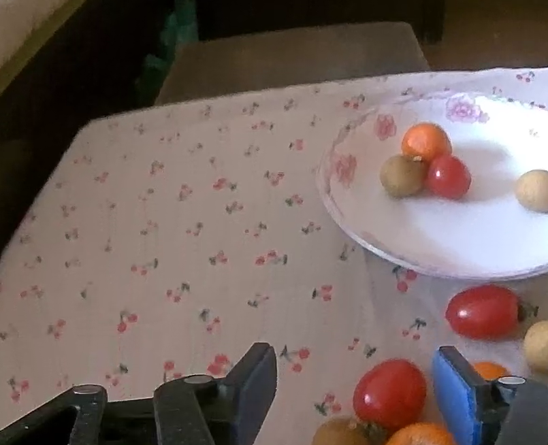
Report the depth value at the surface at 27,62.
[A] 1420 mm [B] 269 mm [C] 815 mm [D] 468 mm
[D]

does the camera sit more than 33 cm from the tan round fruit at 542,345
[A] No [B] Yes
[A]

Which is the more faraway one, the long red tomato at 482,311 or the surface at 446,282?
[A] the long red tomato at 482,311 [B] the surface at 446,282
[B]

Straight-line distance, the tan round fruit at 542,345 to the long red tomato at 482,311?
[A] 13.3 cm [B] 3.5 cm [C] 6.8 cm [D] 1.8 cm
[B]

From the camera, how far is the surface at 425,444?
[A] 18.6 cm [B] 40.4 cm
[A]

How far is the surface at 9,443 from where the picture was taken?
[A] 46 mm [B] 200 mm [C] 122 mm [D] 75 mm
[D]

